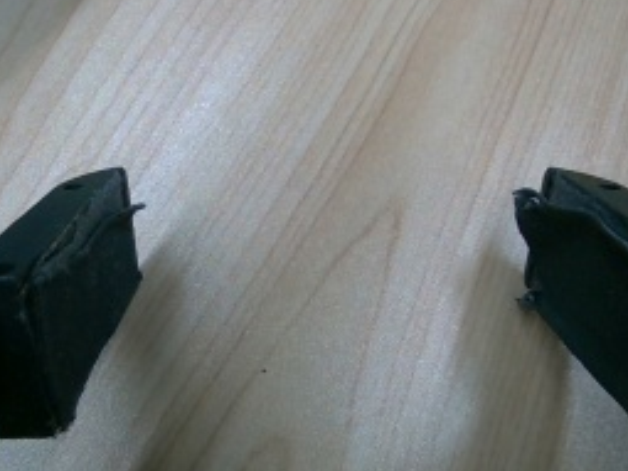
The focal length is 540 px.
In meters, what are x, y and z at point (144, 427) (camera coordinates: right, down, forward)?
(-0.029, 0.033, 0.092)

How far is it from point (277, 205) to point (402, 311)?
0.03m

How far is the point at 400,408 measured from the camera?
0.09 m

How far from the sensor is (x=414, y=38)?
126 millimetres

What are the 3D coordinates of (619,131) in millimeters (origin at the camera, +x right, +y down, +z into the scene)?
(67, -23, 118)

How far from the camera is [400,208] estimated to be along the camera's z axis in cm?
10.9

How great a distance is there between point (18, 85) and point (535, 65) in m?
0.12

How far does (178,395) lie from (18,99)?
0.247ft

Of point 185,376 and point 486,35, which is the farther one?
point 486,35

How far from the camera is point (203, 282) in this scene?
0.333 feet

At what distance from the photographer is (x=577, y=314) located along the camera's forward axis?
0.270ft

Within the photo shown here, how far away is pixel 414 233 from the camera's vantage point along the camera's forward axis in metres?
0.11

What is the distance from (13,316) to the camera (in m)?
0.06

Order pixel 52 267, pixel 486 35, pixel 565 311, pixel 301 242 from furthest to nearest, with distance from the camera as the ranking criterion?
pixel 486 35, pixel 301 242, pixel 565 311, pixel 52 267

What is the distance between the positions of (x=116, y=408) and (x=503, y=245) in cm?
7.8

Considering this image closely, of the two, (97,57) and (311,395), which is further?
(97,57)

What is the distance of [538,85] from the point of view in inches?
4.80

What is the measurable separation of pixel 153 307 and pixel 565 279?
0.07m

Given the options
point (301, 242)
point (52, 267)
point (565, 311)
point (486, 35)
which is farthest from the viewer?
point (486, 35)

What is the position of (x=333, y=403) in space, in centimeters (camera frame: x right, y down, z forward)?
(0.3, 2.9, 9.4)

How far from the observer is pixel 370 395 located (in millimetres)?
95

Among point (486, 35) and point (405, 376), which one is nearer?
point (405, 376)
